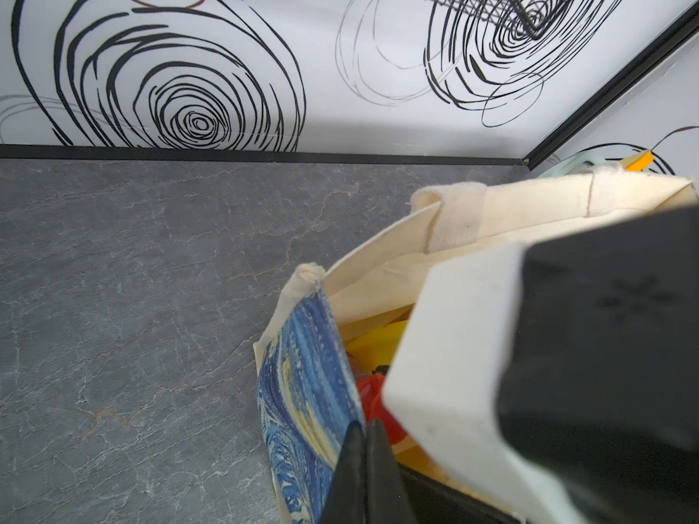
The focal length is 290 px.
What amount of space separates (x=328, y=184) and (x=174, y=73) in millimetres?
235

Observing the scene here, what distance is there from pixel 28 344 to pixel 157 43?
0.321 m

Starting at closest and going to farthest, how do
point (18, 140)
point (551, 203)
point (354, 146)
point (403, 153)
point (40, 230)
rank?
1. point (551, 203)
2. point (40, 230)
3. point (18, 140)
4. point (354, 146)
5. point (403, 153)

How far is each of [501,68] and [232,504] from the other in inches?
26.79

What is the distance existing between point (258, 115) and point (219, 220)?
16.6cm

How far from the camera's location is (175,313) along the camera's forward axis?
1.127ft

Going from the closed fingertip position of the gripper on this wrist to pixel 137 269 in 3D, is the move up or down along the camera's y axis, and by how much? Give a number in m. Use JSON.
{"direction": "up", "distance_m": 0.044}

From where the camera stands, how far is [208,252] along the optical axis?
0.382 metres

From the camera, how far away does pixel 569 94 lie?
0.582 metres

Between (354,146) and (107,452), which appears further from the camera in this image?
(354,146)

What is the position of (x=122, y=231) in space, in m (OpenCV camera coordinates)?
(-0.267, -0.033, 0.360)

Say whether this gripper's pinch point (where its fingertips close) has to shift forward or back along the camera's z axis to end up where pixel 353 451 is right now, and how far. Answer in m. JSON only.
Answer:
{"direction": "back", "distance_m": 0.017}

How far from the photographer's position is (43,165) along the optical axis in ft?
1.188

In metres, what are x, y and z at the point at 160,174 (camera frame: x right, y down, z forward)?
(-0.250, -0.108, 0.403)

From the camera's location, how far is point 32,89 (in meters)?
0.347

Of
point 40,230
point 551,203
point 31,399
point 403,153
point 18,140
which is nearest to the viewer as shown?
point 551,203

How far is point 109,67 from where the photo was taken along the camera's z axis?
0.350 metres

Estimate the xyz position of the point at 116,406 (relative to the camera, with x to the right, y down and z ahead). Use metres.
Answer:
(-0.226, 0.132, 0.296)

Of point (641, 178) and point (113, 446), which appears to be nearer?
point (641, 178)

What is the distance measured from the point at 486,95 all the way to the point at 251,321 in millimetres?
542

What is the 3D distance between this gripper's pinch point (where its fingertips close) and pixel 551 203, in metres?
0.192

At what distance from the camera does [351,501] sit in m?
0.062

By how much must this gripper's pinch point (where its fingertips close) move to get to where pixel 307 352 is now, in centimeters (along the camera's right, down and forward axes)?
(-2.1, -1.9, 1.9)

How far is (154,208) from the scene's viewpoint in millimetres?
383

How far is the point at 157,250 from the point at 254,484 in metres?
0.270

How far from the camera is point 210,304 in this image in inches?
14.12

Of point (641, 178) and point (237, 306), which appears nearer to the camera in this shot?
point (641, 178)
